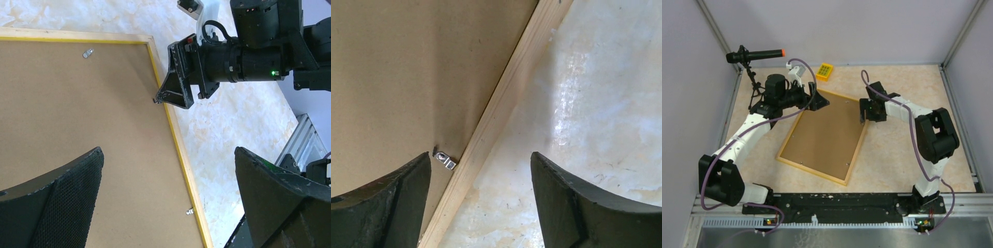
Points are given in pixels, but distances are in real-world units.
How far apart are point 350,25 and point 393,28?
2.9 centimetres

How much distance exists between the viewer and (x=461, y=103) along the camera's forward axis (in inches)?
6.07

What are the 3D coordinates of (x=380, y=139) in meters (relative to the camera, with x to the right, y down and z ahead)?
(-0.090, 0.012, 0.169)

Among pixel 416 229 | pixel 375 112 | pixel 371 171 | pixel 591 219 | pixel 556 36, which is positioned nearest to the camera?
pixel 591 219

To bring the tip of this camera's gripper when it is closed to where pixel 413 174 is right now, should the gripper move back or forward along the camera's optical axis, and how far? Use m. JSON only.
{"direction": "back", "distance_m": 0.043}

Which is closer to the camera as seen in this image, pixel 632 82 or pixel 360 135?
pixel 632 82

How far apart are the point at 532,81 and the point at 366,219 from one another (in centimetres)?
11.7

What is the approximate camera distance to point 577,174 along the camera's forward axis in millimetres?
171

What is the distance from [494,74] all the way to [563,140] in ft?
0.22

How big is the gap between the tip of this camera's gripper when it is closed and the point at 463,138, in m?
0.02

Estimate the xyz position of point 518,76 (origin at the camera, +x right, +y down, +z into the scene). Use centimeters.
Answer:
(1.4, -3.0, 14.5)

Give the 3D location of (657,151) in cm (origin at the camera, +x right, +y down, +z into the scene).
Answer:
(11.3, 1.9, 16.0)

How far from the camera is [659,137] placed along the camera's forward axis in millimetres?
156

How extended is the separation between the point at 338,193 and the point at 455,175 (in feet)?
0.37

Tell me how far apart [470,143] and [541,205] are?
0.07 m

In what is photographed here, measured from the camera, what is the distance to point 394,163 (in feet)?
0.58

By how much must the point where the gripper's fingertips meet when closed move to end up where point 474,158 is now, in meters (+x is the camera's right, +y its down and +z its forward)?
(-0.007, 0.005, 0.023)

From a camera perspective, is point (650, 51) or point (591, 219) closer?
point (591, 219)

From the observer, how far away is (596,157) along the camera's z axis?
0.541 ft

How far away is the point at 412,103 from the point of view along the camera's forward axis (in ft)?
0.51

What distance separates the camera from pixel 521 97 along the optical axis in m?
0.15

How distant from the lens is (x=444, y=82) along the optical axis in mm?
149

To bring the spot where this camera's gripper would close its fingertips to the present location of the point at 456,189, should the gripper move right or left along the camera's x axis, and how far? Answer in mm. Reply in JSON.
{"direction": "left", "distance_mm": 23}

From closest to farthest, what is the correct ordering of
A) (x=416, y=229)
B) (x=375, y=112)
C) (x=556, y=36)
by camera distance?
(x=416, y=229) → (x=556, y=36) → (x=375, y=112)

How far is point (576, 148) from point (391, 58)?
0.14 metres

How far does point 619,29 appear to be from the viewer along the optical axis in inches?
5.18
